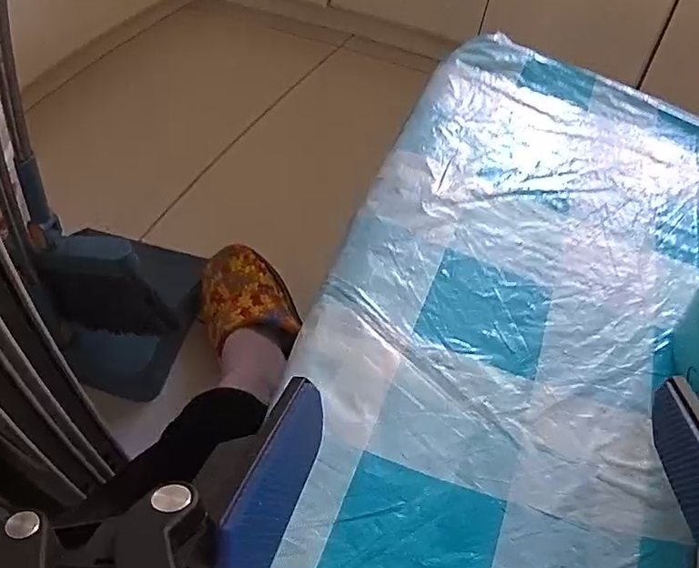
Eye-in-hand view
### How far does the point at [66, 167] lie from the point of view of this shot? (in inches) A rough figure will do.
36 in

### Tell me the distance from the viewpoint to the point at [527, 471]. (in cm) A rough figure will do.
20 cm

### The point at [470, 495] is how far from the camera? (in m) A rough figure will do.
0.19 m

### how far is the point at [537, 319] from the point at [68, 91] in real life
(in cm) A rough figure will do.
115 cm

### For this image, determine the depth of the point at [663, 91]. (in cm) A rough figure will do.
100 cm

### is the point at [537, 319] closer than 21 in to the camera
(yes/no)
Yes

